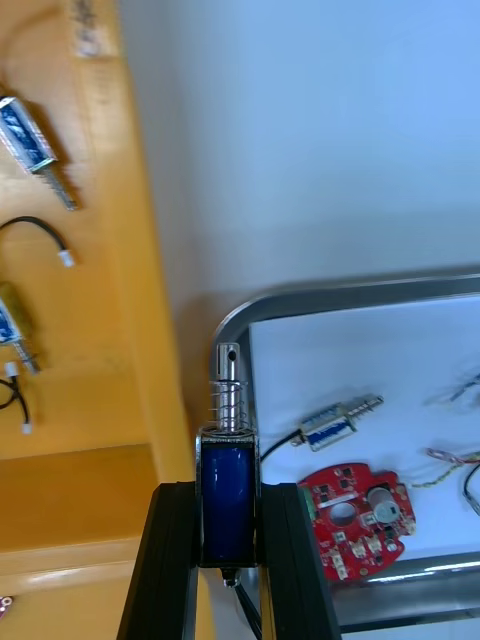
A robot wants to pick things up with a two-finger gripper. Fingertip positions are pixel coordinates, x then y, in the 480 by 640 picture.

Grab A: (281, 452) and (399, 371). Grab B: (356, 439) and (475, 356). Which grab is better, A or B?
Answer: A

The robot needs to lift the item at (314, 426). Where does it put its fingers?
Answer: [[330, 391], [352, 437]]

